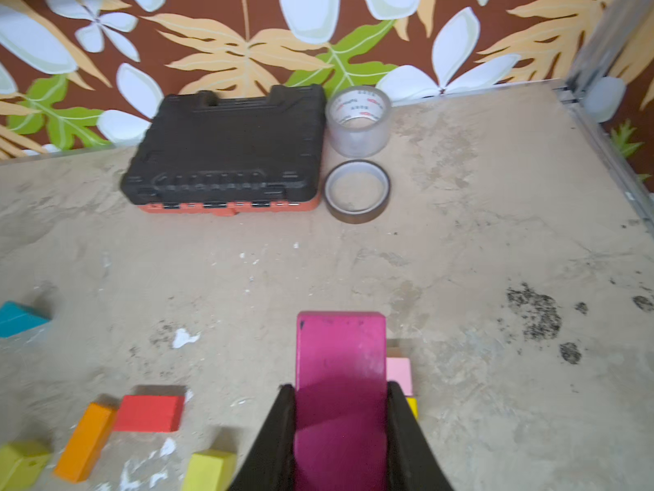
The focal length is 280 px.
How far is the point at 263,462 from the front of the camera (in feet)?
0.214

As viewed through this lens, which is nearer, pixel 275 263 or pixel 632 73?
pixel 275 263

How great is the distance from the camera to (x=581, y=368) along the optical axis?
25.5cm

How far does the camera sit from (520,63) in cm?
43.9

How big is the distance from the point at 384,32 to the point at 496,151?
226mm

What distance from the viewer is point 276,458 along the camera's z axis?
0.067 metres

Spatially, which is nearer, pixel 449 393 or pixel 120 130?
pixel 449 393

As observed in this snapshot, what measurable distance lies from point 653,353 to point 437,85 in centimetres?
42.9

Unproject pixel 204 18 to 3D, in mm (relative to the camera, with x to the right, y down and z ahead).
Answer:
(-165, -289, 378)

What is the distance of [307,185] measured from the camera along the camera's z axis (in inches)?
13.17

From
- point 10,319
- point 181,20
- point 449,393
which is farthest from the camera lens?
point 181,20

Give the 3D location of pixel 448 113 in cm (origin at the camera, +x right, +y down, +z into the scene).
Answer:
(19.2, -19.4, 43.0)

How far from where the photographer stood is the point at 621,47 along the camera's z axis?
1.287 feet

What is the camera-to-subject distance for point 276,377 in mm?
290

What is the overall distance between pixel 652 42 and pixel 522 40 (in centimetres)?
15.3

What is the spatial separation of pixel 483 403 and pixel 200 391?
0.281m

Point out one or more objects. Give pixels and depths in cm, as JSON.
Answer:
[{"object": "black case", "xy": [222, 148], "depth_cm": 37.4}]

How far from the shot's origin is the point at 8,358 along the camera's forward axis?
34.3cm
